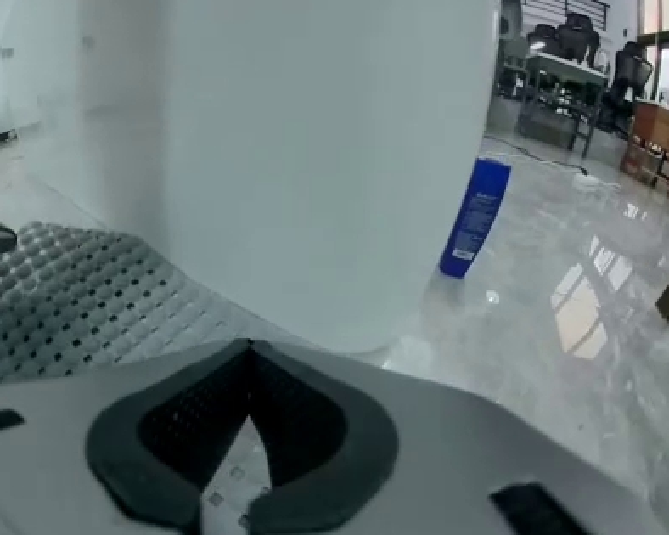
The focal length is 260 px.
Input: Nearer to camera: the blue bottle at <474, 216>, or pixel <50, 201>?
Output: The blue bottle at <474, 216> is the nearer one.
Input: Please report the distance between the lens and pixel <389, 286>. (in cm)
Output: About 25.8 centimetres from the camera.
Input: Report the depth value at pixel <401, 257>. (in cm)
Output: Around 23.8 centimetres.
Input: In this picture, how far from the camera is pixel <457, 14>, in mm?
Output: The depth is 118 millimetres.
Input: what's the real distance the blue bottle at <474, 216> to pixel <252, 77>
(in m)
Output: Around 0.319 metres, point to point.
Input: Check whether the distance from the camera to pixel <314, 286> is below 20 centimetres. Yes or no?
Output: no
